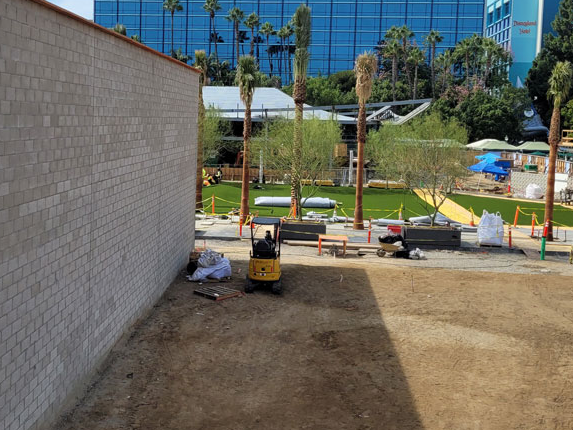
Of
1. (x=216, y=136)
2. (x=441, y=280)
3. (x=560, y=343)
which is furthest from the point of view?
(x=216, y=136)

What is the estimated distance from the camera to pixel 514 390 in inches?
556

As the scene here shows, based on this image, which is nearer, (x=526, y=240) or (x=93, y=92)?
(x=93, y=92)

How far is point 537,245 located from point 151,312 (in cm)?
1956

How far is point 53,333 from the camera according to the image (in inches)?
431

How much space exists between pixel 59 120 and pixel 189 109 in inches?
477

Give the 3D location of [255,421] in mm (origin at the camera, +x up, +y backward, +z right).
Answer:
(-3380, -12011, -529)

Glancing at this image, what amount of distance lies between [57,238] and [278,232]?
38.7ft

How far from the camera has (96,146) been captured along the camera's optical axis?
12.8 m

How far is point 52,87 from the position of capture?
1038 centimetres

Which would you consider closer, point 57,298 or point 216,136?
point 57,298

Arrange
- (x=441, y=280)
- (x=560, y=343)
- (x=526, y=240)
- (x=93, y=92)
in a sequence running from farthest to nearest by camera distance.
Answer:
(x=526, y=240)
(x=441, y=280)
(x=560, y=343)
(x=93, y=92)

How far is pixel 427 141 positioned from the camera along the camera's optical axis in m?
37.7

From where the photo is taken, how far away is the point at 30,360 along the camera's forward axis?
10080mm

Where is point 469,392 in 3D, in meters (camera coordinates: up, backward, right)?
(-3.27, -13.92, 3.36)

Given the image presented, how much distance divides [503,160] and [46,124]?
54756 millimetres

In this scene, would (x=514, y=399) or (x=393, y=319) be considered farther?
(x=393, y=319)

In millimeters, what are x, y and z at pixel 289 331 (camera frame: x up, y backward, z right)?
(-2730, -17204, 44)

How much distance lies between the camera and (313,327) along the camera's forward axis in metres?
17.6

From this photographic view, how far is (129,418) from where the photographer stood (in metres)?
11.7

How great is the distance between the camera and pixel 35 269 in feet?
33.2

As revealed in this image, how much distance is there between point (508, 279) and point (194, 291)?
10685 millimetres

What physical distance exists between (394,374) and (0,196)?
29.1 feet
